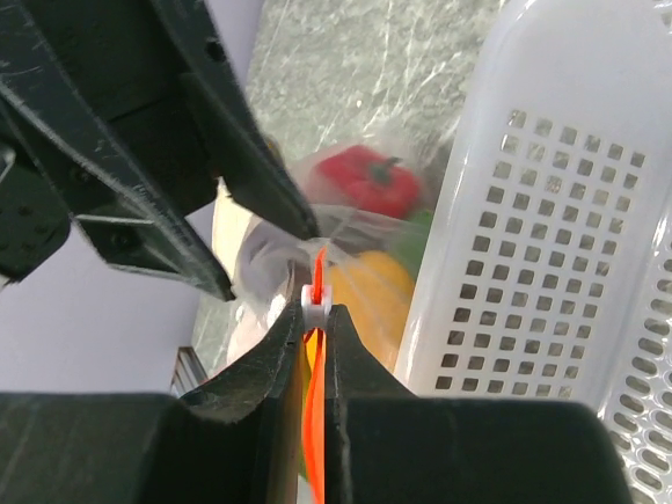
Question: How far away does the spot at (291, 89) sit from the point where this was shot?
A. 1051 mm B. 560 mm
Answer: B. 560 mm

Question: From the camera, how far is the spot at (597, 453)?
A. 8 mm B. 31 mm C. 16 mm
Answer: B. 31 mm

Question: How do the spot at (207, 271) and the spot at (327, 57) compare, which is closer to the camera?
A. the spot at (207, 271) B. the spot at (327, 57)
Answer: A. the spot at (207, 271)

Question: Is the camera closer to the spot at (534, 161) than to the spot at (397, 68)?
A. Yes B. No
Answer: A. Yes

